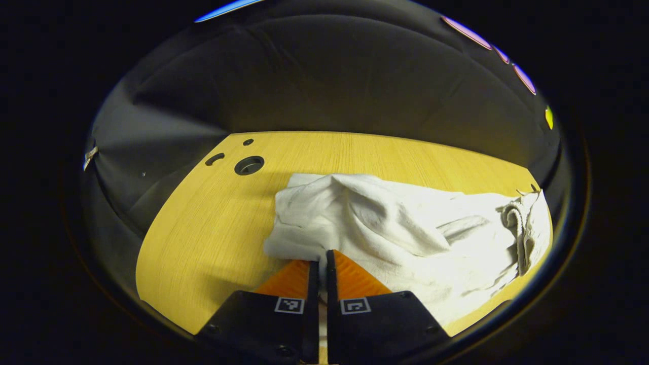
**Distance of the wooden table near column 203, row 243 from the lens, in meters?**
0.144

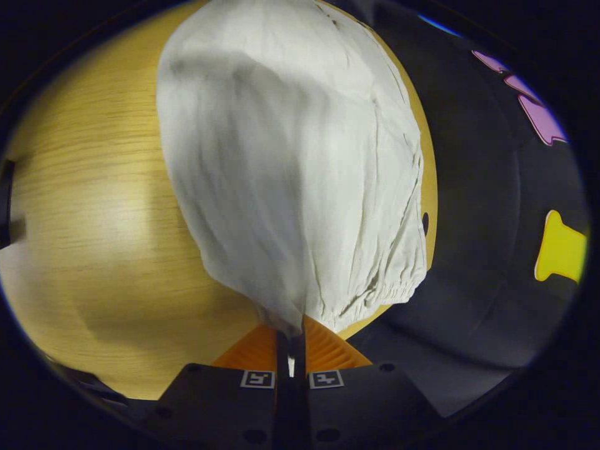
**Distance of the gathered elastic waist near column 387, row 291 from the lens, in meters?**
0.226

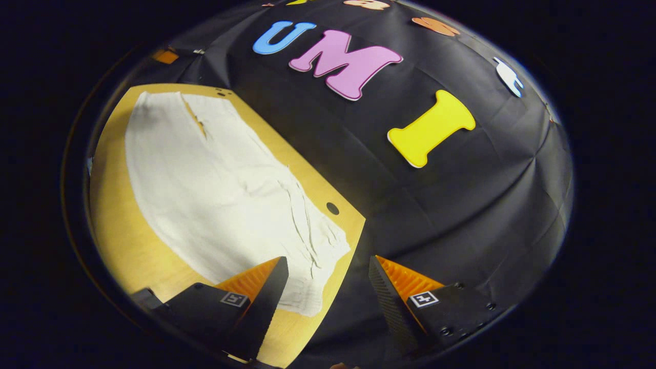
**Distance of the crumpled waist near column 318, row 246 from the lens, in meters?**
0.330

